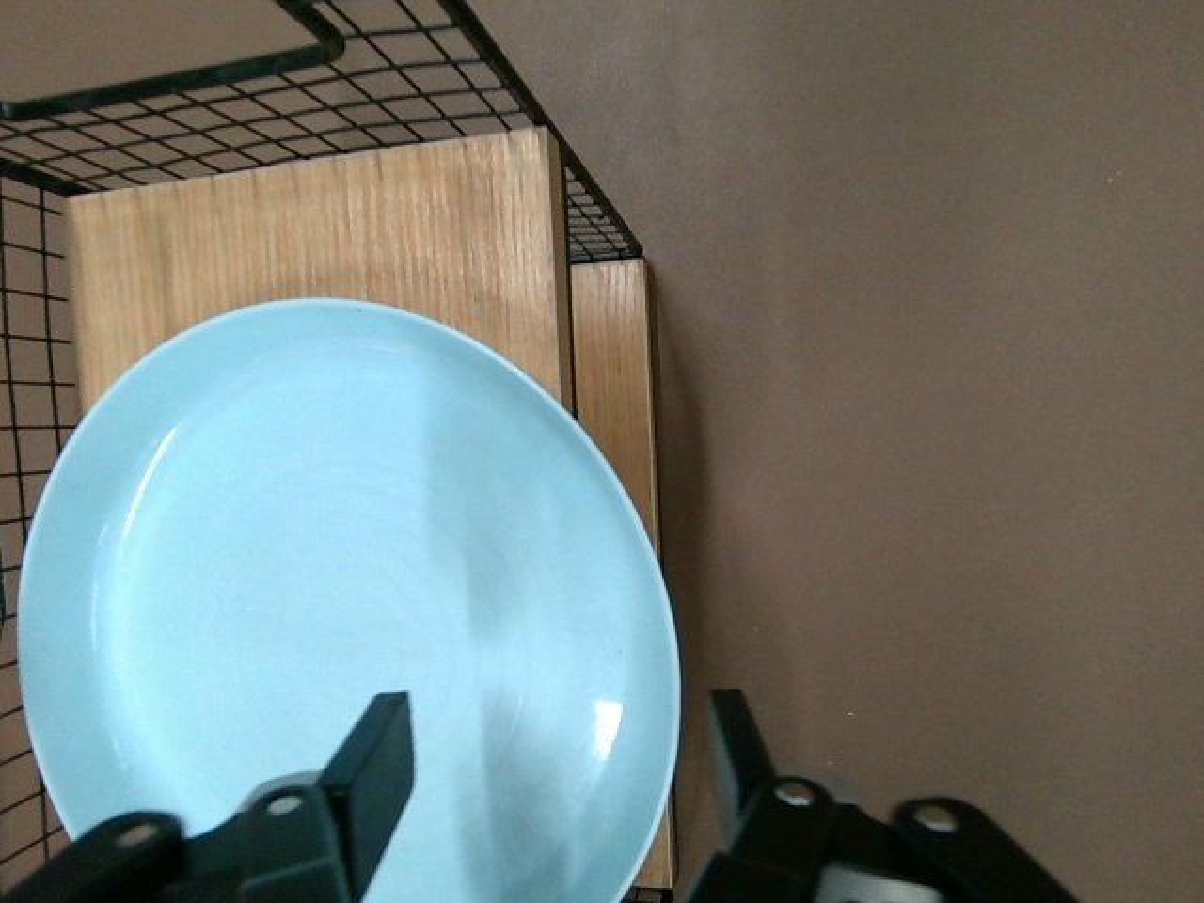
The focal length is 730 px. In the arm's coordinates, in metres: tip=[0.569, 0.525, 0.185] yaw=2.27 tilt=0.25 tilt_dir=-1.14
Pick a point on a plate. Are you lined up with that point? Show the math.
Plate: pixel (324, 506)
Going straight down, the gripper lands at: (576, 695)
Offset right in the picture ≈ -0.070 m
Offset up in the picture ≈ 0.044 m
Picture right, in the arm's axes = (cos(yaw), sin(yaw)) = (cos(2.27), sin(2.27)) = (-0.644, 0.765)
Picture up, in the arm's axes = (-sin(yaw), cos(yaw)) = (-0.765, -0.644)
Move = offset right × picture right + offset up × picture up = -0.070 × (-0.644, 0.765) + 0.044 × (-0.765, -0.644) = (0.011, -0.082) m
Goal = tip + move = (0.569, 0.525) + (0.011, -0.082) = (0.580, 0.443) m
Distance to move = √(0.011² + (-0.082)²) = 0.083 m
Lined up (within 0.02 m)? 0.083 ≥ 0.02, so no
